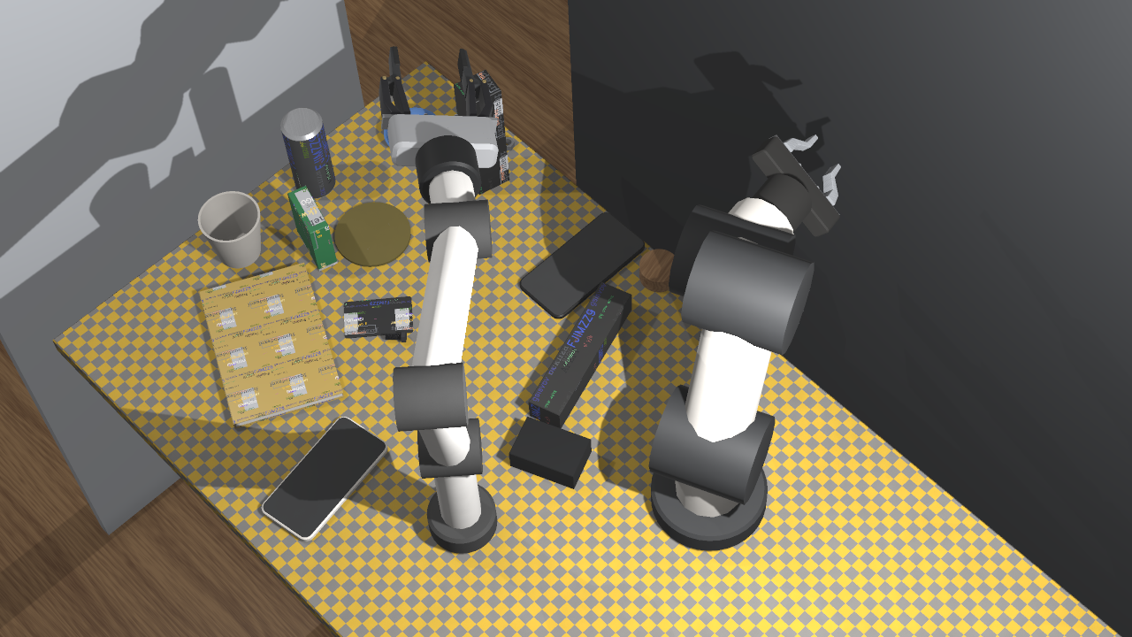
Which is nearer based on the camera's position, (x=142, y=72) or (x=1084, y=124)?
(x=1084, y=124)

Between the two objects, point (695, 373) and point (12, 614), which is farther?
point (12, 614)

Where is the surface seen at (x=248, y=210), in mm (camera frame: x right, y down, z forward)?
(-405, -138, 2487)

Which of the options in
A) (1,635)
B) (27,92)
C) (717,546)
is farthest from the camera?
(1,635)

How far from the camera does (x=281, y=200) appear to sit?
8.389 feet

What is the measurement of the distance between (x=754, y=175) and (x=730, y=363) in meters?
0.741

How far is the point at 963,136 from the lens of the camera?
2322 millimetres

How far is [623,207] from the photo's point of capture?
3.178m

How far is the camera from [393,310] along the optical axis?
2461mm

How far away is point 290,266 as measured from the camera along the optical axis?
2488 millimetres

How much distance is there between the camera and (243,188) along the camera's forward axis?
2902mm

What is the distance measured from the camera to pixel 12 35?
7.714 feet

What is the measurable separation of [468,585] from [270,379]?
1.216 feet

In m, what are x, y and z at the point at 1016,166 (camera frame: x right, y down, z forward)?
(0.526, -0.177, 2.279)

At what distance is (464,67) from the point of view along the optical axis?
2235 millimetres

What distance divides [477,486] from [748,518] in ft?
1.042

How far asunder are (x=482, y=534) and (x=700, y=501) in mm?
256
